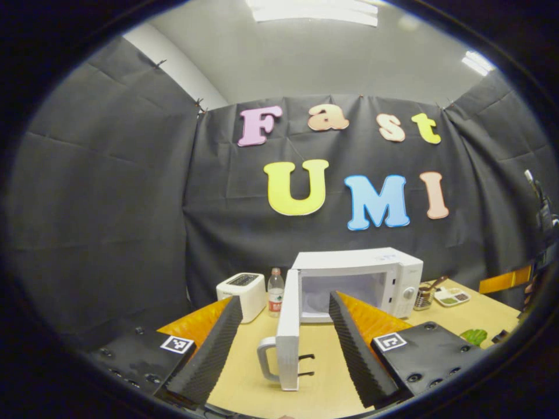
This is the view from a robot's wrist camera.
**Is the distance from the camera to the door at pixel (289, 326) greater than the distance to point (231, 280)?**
Nope.

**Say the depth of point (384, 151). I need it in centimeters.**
About 93.5 centimeters.

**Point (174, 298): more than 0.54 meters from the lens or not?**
Yep.

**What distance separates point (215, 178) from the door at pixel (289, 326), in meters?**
About 0.989 meters.

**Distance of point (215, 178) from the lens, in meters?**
About 1.042 meters.

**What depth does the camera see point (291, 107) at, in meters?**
About 1.099 meters.

